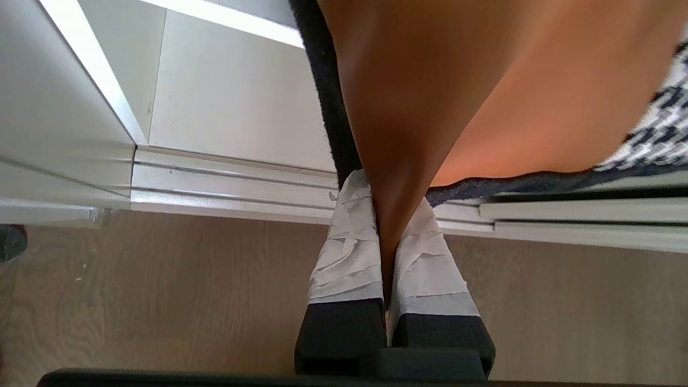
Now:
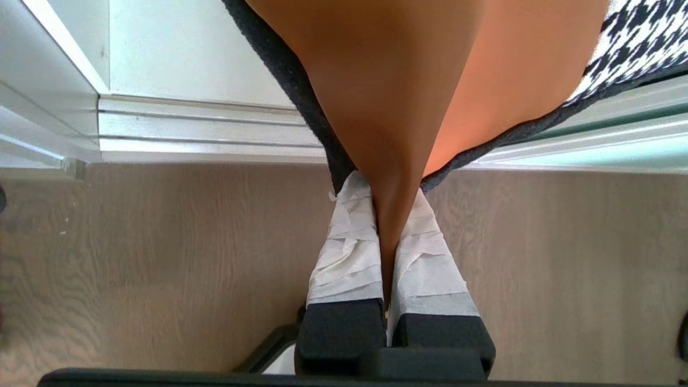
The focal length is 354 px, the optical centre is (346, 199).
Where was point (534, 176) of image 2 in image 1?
[546, 246]
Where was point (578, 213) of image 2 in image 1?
[587, 285]
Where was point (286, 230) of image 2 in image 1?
[301, 289]
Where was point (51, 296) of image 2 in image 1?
[55, 345]
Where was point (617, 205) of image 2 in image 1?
[624, 279]
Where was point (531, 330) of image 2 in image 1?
out of view
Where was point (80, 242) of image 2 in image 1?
[94, 290]
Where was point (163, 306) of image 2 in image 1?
[168, 360]
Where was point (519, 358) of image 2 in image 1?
out of view
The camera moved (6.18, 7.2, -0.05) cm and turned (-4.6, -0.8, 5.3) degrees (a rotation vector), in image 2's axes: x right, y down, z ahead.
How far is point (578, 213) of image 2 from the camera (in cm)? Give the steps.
Same point in image 1: (587, 285)
Lens distortion: small
With the camera's turn undone = (587, 285) rotated by (4.6, 0.8, -5.3) degrees = (597, 234)
Shift in y = 234 − 213 = 21 px
Pixels from centre = 234 − 199 = 35 px
Depth = (focal length × move down − pixels from centre × move ahead) ÷ shift = (354 × 7.2 − 35 × (-0.05)) ÷ 21 = (2548.8 − (-1.75)) ÷ 21 = 2550.55 ÷ 21 = 121.5 cm
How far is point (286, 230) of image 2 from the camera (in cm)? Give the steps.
Same point in image 1: (301, 289)
Lens distortion: small
With the camera's turn undone = (301, 289) rotated by (4.6, 0.8, -5.3) degrees = (314, 263)
Shift in y = 263 − 230 = 33 px
Pixels from centre = 263 − 199 = 64 px
Depth = (focal length × move down − pixels from centre × move ahead) ÷ shift = (354 × 7.2 − 64 × (-0.05)) ÷ 33 = (2548.8 − (-3.2)) ÷ 33 = 2552 ÷ 33 = 77.3 cm
